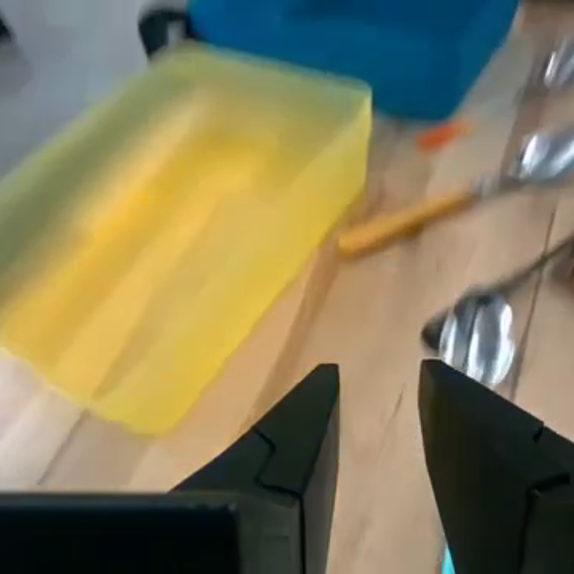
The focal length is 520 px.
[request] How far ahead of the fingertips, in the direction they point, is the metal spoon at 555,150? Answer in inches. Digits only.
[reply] 10.5
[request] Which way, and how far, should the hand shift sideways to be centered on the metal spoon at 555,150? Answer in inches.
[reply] right by 5.6
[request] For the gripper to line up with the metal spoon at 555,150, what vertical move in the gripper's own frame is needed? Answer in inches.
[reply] up by 1.0
